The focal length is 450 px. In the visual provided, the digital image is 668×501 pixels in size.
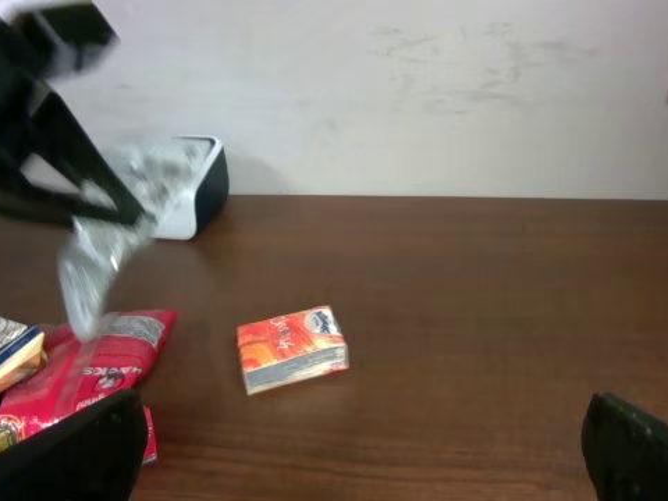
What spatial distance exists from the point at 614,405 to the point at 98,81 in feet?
2.20

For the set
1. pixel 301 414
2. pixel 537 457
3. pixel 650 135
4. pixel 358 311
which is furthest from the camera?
pixel 650 135

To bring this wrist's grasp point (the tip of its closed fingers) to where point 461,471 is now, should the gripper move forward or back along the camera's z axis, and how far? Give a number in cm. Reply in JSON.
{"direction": "forward", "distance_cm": 16.5}

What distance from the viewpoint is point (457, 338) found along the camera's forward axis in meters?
0.36

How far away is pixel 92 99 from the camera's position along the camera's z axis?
1.994 ft

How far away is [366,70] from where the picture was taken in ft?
1.79

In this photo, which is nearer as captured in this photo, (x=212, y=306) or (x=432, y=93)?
(x=212, y=306)

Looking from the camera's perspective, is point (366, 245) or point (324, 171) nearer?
point (366, 245)

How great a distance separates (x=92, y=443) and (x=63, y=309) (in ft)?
1.33

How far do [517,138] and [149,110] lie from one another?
1.569 feet

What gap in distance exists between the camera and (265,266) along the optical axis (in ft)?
1.56

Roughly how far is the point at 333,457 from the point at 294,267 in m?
0.23

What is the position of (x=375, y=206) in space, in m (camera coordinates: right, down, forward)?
(0.055, -0.057, 0.591)

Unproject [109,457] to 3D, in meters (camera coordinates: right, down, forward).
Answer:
(-0.041, 0.038, 0.085)

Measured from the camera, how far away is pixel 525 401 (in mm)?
302

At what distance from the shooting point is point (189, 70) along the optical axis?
572mm

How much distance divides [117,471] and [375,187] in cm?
55.5

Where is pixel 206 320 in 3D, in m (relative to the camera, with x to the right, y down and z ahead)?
(-0.110, 0.061, 0.400)

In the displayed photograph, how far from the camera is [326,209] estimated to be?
23.34 inches

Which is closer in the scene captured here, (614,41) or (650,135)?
(614,41)

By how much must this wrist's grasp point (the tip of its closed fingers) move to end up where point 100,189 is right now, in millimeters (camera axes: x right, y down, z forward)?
(-135, -68, 164)

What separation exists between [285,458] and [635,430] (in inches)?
9.31

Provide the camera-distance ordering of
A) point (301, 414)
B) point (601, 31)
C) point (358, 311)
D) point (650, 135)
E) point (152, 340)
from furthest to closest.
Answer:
1. point (650, 135)
2. point (601, 31)
3. point (358, 311)
4. point (152, 340)
5. point (301, 414)

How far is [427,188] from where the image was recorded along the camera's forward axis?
61.0 centimetres

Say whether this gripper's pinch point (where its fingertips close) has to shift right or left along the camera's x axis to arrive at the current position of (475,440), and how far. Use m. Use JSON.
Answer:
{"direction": "right", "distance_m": 0.083}

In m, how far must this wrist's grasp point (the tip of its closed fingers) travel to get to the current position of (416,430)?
0.21

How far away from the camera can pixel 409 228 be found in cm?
53.5
